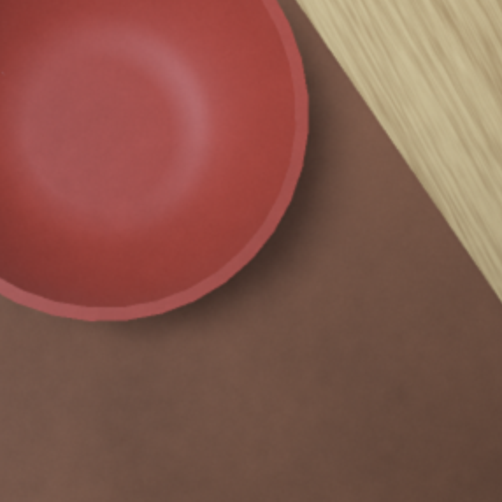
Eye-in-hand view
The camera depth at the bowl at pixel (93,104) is 7.8 in.
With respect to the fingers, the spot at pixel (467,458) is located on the right.
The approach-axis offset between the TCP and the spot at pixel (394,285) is 4.9 in.
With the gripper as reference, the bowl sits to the left.
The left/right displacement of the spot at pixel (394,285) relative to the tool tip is 2.1 in to the right.
